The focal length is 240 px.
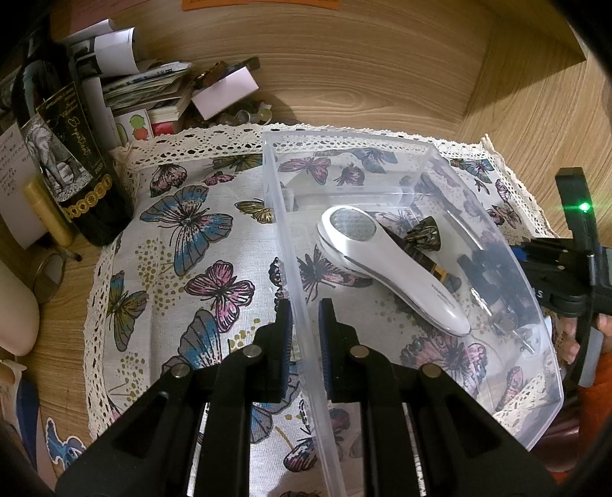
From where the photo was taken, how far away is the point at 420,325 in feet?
0.522

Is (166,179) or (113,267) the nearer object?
(113,267)

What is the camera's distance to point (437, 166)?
0.185 metres

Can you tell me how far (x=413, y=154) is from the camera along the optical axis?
192 mm

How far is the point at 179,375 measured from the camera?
61 mm

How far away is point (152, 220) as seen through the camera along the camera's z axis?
7.22 inches

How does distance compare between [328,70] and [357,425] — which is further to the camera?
[328,70]

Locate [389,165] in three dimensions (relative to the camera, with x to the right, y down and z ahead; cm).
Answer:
(7.9, -7.7, 20.3)

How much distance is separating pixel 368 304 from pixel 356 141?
0.130 metres

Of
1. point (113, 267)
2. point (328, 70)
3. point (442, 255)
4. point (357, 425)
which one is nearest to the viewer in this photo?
point (357, 425)

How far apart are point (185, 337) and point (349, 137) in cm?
19.3

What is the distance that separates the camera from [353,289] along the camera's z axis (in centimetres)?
17.3

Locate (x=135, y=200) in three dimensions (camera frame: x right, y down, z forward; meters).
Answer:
(-0.189, -0.051, 0.208)

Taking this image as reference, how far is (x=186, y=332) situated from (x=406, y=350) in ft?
0.508

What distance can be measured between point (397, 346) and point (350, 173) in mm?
152

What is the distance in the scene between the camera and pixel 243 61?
8.31 inches

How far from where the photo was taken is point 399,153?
192mm
